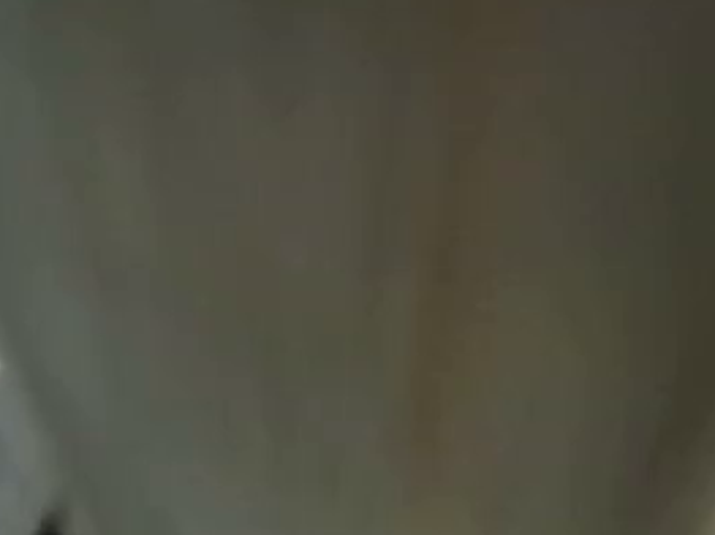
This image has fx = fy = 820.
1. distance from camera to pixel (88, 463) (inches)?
2.5 inches
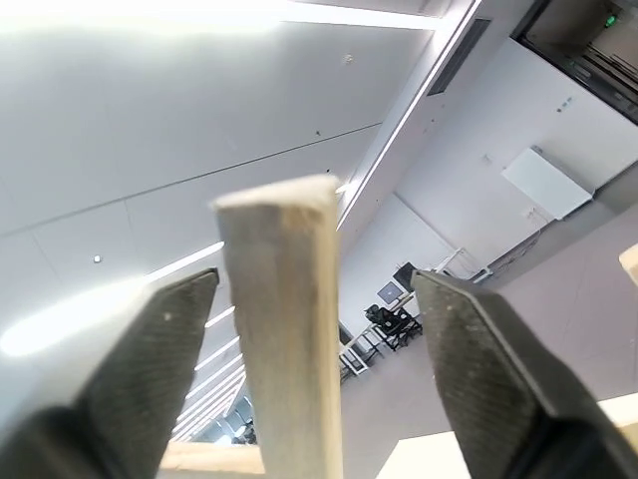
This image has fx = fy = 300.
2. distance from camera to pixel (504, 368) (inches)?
2.2 inches
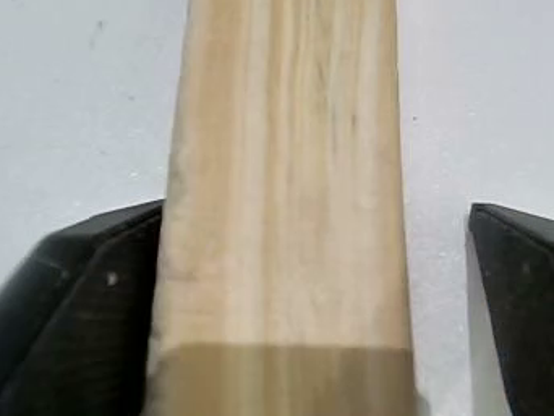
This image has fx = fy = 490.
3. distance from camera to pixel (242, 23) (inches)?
3.5 inches
